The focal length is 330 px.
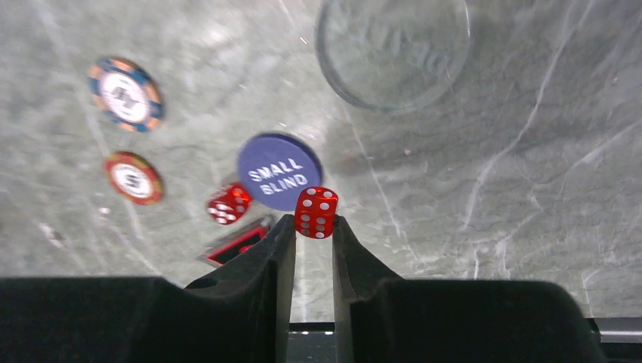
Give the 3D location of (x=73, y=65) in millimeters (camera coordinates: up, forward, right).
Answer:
(61, 173, -135)

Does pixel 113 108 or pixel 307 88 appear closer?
pixel 307 88

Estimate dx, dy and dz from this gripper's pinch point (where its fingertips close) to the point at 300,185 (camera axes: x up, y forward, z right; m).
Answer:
(0.016, 0.029, -0.009)

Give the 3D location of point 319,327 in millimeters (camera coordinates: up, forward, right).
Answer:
(-116, 258, -6)

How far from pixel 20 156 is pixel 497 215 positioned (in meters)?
0.31

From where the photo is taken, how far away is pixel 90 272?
29.6cm

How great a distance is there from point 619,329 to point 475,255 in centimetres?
9.5

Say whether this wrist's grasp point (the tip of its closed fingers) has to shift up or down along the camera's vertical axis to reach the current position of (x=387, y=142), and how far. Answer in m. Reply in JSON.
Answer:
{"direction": "up", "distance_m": 0.036}

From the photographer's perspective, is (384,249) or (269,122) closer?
(269,122)

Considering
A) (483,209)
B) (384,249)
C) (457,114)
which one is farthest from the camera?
(384,249)

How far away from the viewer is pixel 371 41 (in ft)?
0.43

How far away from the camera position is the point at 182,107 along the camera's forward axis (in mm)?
171

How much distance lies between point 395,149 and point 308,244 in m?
0.09

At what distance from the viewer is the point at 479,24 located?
4.72 inches

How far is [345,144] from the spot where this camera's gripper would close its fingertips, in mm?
41

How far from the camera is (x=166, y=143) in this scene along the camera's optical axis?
18.8cm

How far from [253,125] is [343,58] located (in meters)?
0.06

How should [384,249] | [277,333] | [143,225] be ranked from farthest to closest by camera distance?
[143,225] → [384,249] → [277,333]

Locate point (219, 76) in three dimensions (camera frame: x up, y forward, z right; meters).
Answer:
(0.050, 0.157, -0.051)

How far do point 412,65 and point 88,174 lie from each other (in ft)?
0.72

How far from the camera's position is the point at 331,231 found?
0.14m

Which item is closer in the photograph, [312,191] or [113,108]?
[312,191]

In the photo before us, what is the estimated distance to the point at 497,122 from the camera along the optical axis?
13.8 centimetres

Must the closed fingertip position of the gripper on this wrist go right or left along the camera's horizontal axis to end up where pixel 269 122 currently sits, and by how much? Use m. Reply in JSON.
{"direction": "left", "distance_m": 0.023}

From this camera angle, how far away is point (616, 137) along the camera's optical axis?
131 mm

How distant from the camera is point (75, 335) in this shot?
0.03 m

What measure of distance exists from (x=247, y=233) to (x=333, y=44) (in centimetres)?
12.4
